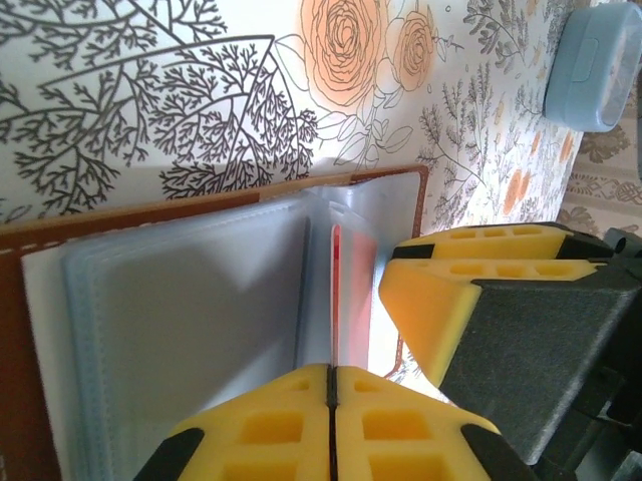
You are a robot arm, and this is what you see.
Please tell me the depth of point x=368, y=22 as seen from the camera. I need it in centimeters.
Somewhere near 11.5 cm.
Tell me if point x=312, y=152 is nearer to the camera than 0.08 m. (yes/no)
no
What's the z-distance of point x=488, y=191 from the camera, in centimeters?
It's 26.5 cm away.
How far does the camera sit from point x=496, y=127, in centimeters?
Estimated at 23.9 cm.
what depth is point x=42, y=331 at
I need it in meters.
It's about 0.064 m away.
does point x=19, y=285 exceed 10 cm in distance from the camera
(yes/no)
no
